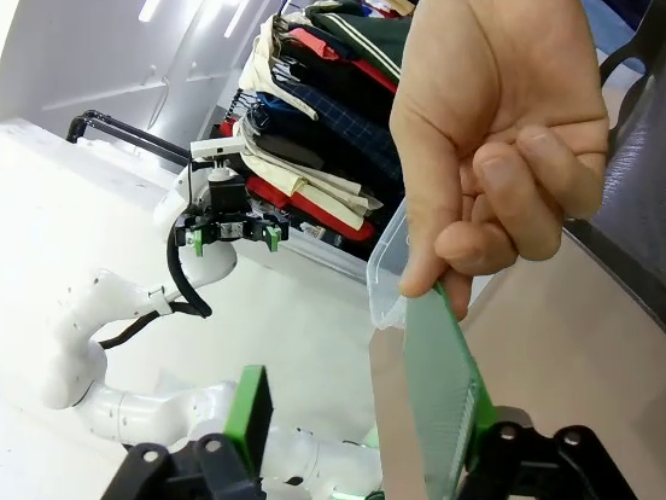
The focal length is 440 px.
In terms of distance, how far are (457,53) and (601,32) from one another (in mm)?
1487

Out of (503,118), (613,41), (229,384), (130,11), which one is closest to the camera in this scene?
(503,118)

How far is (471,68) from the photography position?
155 mm

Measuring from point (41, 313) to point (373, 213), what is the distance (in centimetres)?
180.8

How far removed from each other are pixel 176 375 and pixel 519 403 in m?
1.97

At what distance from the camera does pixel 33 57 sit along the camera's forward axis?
1664mm

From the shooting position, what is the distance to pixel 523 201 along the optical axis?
0.497 feet

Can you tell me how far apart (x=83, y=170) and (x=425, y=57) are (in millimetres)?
1930

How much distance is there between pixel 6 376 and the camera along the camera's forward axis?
2182 mm

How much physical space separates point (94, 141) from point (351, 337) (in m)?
1.63

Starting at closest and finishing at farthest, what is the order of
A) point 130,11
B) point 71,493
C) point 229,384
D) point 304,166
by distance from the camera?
point 229,384 < point 304,166 < point 71,493 < point 130,11

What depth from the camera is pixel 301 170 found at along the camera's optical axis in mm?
1758

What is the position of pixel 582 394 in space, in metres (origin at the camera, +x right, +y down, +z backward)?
(0.216, 0.126, -0.321)

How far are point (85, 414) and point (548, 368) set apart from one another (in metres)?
0.79

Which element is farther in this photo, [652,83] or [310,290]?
[310,290]

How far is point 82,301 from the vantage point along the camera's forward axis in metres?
0.70

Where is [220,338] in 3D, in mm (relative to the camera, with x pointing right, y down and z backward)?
(-523, 407, -1936)

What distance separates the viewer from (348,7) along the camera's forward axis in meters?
1.50

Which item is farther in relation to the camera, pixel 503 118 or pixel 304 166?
pixel 304 166

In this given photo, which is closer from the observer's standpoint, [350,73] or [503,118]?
[503,118]

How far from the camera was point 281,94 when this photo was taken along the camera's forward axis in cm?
163.8

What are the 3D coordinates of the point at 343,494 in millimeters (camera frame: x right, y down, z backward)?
(16, 485, -771)

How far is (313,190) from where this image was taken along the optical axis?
5.962 ft
